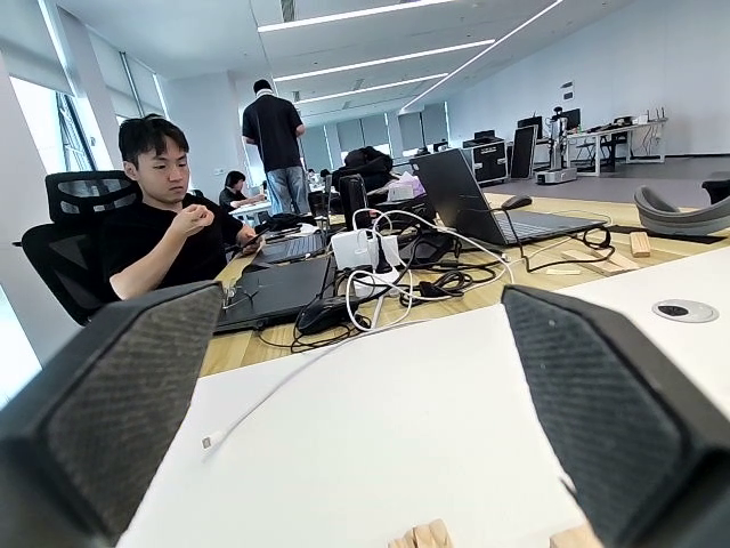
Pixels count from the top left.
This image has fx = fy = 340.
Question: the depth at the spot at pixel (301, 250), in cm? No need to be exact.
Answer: Approx. 117 cm.

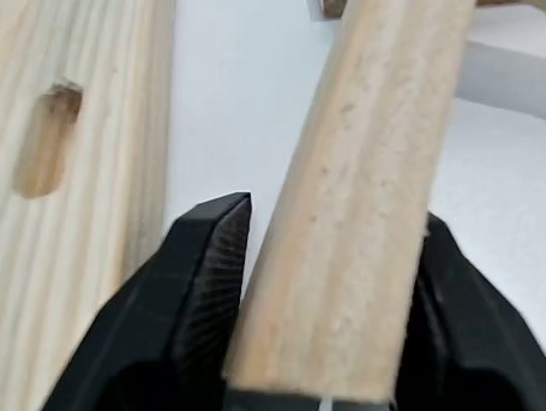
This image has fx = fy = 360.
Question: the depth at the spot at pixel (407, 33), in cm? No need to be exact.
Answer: Approx. 7 cm.

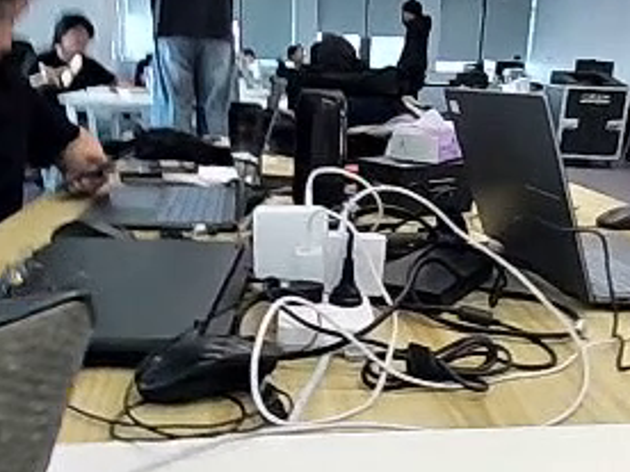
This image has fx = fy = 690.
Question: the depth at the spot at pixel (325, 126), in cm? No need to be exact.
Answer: Approx. 117 cm.

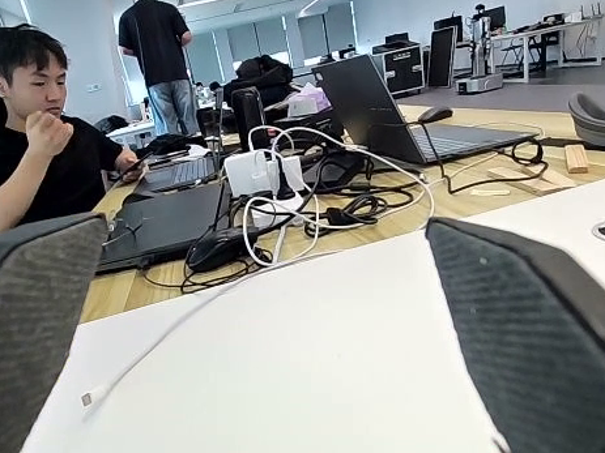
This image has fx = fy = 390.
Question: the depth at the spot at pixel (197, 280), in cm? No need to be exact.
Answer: Approx. 55 cm.

